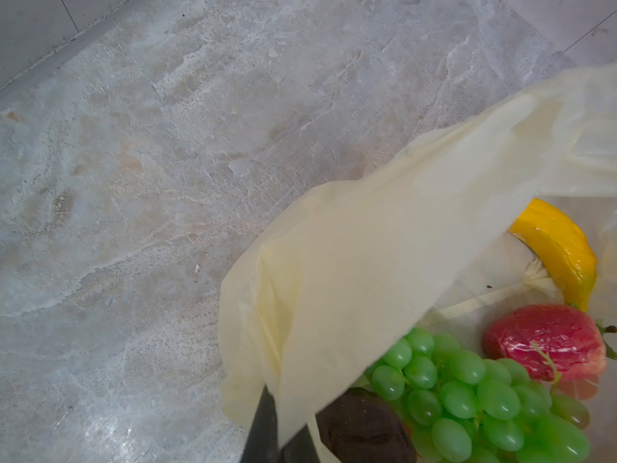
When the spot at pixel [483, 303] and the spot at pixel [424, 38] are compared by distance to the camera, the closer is the spot at pixel [483, 303].
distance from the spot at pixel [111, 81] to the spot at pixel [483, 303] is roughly 0.326 m
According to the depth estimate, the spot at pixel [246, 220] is 0.184 m from the camera.
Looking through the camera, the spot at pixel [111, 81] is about 0.179 m away.
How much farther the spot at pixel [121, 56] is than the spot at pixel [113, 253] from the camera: 0.035 m.
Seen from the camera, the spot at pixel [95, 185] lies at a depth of 0.158 m.
